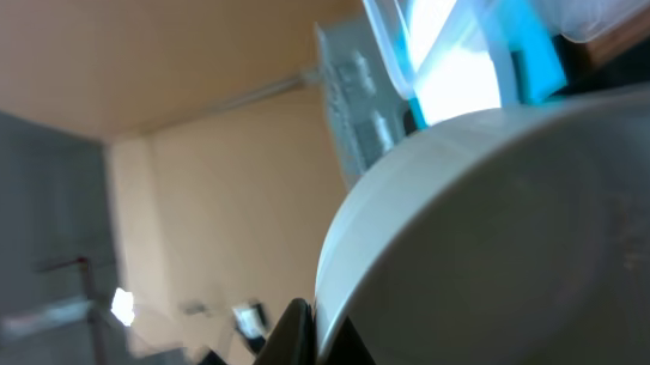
[request] please estimate depth for the spot at (229, 36)
Answer in mm.
[reply] 747 millimeters
[request] What is the depth value of the spot at (205, 160)? Answer in mm.
[reply] 1073 millimeters
[request] Quick one: how much further out is the spot at (16, 169) than the spot at (219, 318)? Answer in mm.
[reply] 1101 millimeters
[request] What's the as-the-crow-flies distance from the spot at (278, 59) to the spot at (253, 259)? Answer in mm.
[reply] 529 millimeters
[request] which one is more distant the spot at (253, 259) or the spot at (455, 65)
[reply] the spot at (253, 259)
[request] Along the viewing direction, how far away is the spot at (278, 59)? Answer in mm.
[reply] 888 millimeters
